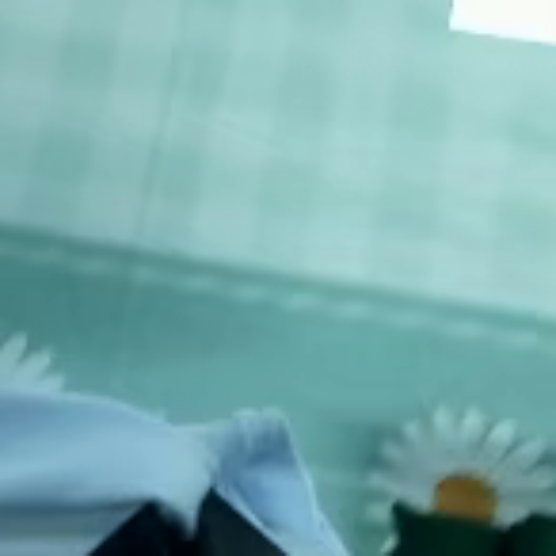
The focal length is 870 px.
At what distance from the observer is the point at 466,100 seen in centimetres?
63.7

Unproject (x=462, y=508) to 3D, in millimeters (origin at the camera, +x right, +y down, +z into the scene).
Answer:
(114, 143, 548)

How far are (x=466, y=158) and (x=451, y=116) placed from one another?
1.28 inches

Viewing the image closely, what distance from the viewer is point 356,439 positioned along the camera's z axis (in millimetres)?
562

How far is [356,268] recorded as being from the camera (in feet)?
1.956

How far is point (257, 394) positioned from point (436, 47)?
280mm

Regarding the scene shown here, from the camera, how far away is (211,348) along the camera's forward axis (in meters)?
0.575

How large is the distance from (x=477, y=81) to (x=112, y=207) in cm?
26.9

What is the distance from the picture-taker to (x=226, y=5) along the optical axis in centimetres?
65.2

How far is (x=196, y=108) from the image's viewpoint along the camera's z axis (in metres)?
0.627

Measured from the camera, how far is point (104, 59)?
0.636 metres

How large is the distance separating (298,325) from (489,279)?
0.423 feet

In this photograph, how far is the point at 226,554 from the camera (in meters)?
0.154

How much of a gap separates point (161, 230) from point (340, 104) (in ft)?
0.508

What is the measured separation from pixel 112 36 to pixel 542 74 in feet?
0.998

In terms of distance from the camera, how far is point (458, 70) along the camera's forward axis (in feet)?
2.113

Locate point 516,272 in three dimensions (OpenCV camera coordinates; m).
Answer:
(0.156, -0.003, 0.601)

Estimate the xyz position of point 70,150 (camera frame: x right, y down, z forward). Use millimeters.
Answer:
(-146, -90, 613)
